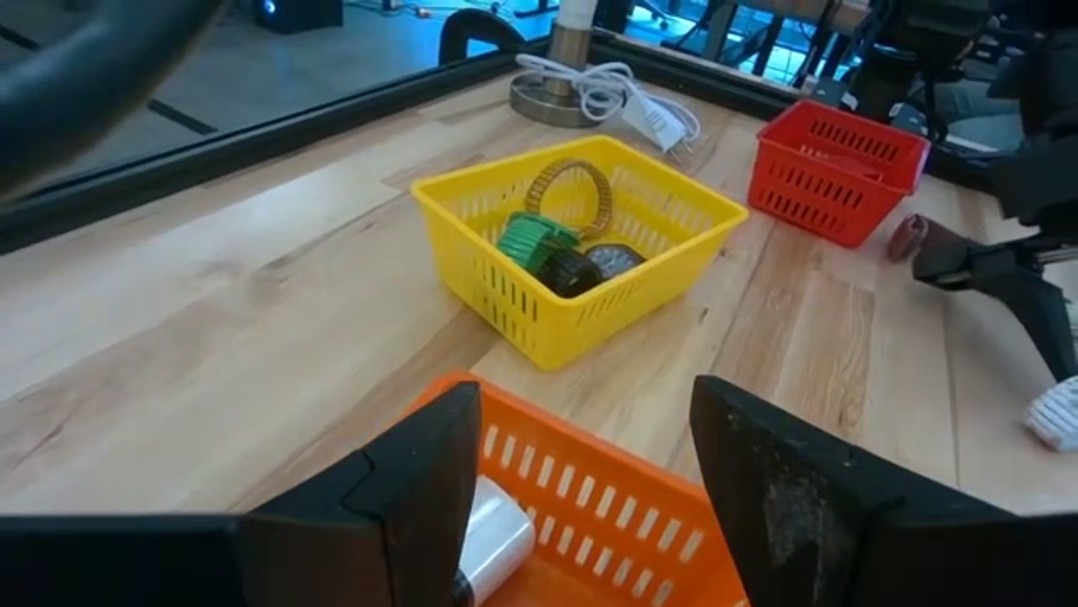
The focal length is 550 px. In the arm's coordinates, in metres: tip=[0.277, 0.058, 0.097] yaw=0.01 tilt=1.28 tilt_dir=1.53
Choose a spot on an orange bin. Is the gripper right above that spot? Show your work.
Orange bin: at (588, 489)
Where the gripper would land: below the image
Error right in the image ≈ 0.014 m
Error up in the image ≈ 0.026 m
Image right, in the arm's axes = (cos(yaw), sin(yaw)) = (cos(0.01), sin(0.01)) = (1.000, 0.010)
Image up, in the arm's axes = (-sin(yaw), cos(yaw)) = (-0.010, 1.000)
Move = error right × image right + error up × image up = 0.014 × (1.000, 0.010) + 0.026 × (-0.010, 1.000) = (0.014, 0.026) m
Target = tip + move = (0.277, 0.058) + (0.014, 0.026) = (0.291, 0.084) m
Distance to move = √(0.014² + 0.026²) = 0.030 m
Lined up (within 0.02 m)? 0.030 ≥ 0.02, so no
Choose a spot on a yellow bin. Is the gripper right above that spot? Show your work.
Yellow bin: at (573, 253)
Where the gripper would land: below the image
Error right in the image ≈ 0.016 m
Error up in the image ≈ 0.171 m
Image right, in the arm's axes = (cos(yaw), sin(yaw)) = (cos(0.01), sin(0.01)) = (1.000, 0.010)
Image up, in the arm's axes = (-sin(yaw), cos(yaw)) = (-0.010, 1.000)
Move = error right × image right + error up × image up = 0.016 × (1.000, 0.010) + 0.171 × (-0.010, 1.000) = (0.014, 0.171) m
Target = tip + move = (0.277, 0.058) + (0.014, 0.171) = (0.291, 0.229) m
Distance to move = √(0.014² + 0.171²) = 0.172 m
Lined up (within 0.02 m)? 0.172 ≥ 0.02, so no
